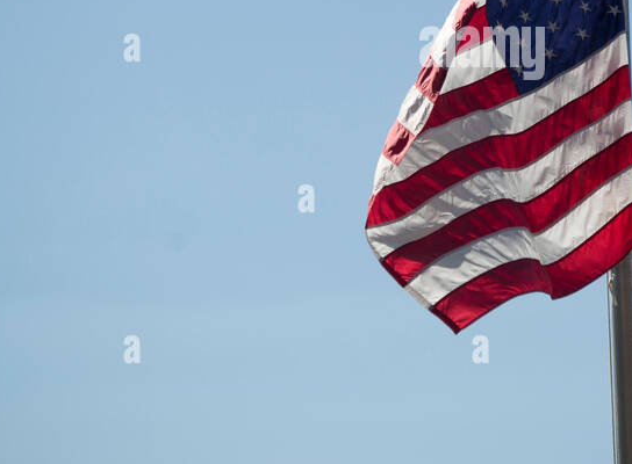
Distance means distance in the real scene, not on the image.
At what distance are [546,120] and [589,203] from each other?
82cm

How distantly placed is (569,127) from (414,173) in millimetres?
1407

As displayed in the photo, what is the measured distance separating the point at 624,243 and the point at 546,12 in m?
2.16

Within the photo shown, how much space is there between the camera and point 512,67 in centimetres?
1669

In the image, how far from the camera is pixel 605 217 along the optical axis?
16.3 meters

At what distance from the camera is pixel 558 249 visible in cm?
1645

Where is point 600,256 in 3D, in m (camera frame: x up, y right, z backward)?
(-0.22, 2.37, -16.17)

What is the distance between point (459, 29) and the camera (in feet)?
55.7

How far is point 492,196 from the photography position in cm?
1682

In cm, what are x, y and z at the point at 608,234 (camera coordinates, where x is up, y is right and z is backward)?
(-3, 245, -1626)

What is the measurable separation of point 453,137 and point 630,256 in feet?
6.16

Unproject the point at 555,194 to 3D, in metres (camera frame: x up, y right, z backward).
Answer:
(0.32, 2.06, -16.64)

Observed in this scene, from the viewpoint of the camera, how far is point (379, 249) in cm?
1702

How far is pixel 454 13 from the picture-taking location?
17226 millimetres

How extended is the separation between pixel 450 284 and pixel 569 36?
2.38 m

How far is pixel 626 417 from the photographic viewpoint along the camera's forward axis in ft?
51.9

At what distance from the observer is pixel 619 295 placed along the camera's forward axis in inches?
634

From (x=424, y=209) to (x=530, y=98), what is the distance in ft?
4.37
